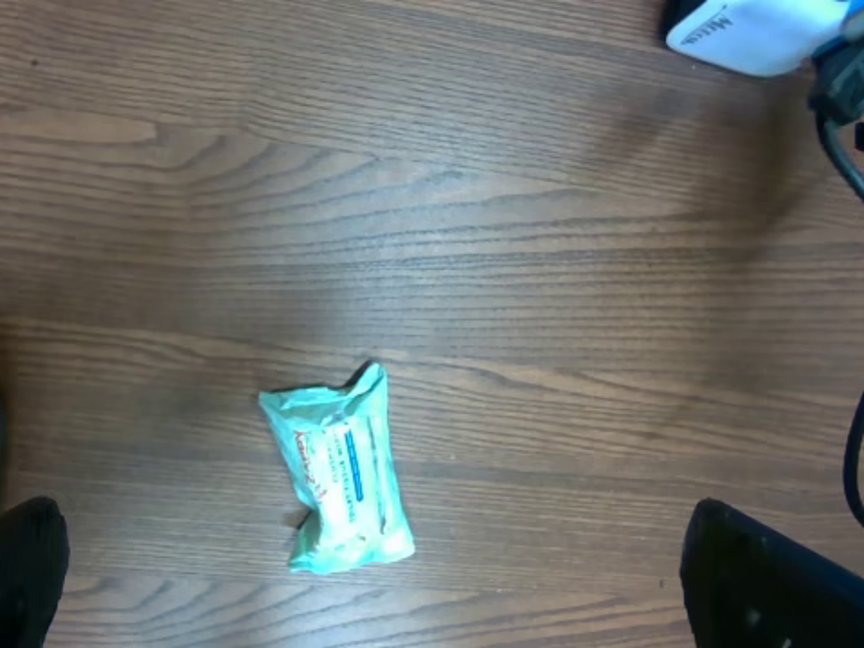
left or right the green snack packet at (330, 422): left
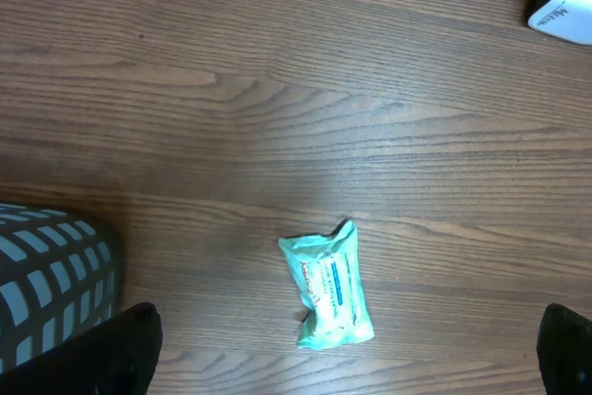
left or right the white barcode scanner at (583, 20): right
